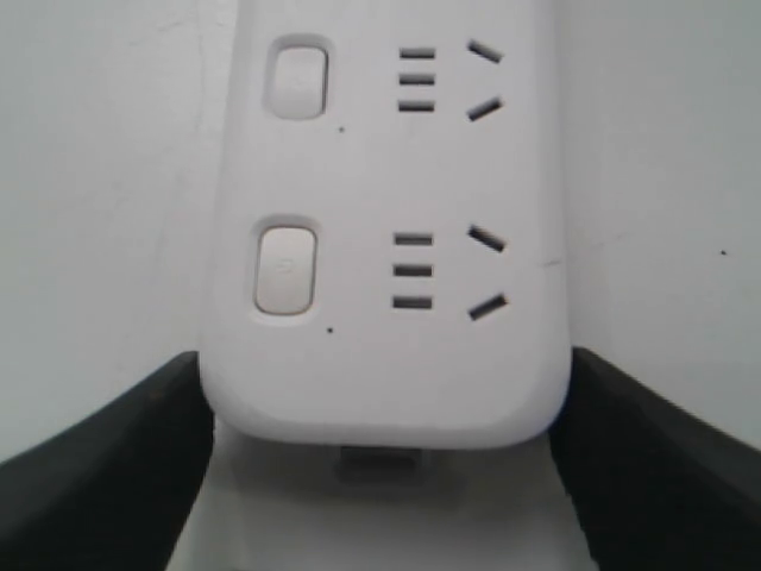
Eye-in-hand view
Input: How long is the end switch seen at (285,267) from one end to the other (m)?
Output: 0.016 meters.
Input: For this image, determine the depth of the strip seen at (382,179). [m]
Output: 0.105 meters.
